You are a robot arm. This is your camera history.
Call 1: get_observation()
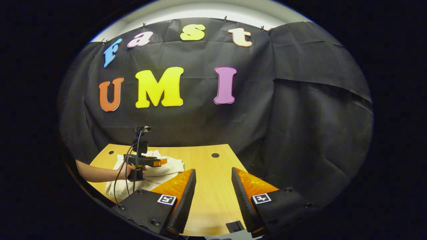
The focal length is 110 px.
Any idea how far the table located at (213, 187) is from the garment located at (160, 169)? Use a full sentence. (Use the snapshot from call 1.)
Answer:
The actual distance between the table located at (213, 187) and the garment located at (160, 169) is close to 31.2 centimeters.
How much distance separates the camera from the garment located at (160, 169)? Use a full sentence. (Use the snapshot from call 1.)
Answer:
From the lens, the garment located at (160, 169) is about 49.3 centimeters away.
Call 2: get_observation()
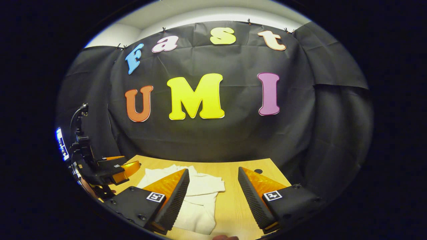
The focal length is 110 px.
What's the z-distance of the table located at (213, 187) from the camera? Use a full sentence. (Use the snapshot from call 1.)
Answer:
The depth of the table located at (213, 187) is 44.0 centimeters.
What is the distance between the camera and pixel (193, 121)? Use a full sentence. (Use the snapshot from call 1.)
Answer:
Pixel (193, 121) appears at a camera distance of 77.2 centimeters.
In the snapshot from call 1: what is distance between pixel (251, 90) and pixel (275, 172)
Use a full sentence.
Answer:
The real-world distance between pixel (251, 90) and pixel (275, 172) is approximately 82.0 centimeters.
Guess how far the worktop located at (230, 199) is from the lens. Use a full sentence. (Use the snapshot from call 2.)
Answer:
The scene depth at the worktop located at (230, 199) is 36.0 centimeters.
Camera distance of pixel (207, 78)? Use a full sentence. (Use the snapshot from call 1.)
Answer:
The photo places pixel (207, 78) at a depth of 69.7 centimeters.
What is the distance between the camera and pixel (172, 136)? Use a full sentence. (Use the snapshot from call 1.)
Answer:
The camera sees pixel (172, 136) at a depth of 77.0 centimeters.
